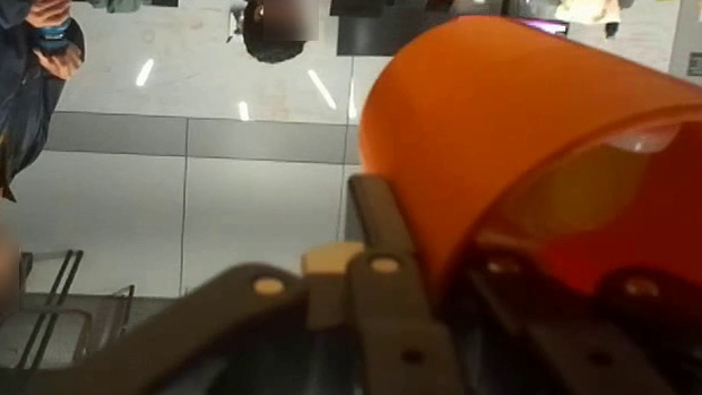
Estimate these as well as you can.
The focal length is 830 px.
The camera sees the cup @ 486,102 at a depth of 14.6 centimeters.
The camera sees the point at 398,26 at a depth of 493.1 centimeters.
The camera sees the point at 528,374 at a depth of 10.8 centimeters.
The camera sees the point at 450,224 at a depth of 13.6 centimeters.
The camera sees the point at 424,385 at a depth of 9.6 centimeters.
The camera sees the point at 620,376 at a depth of 10.0 centimeters.
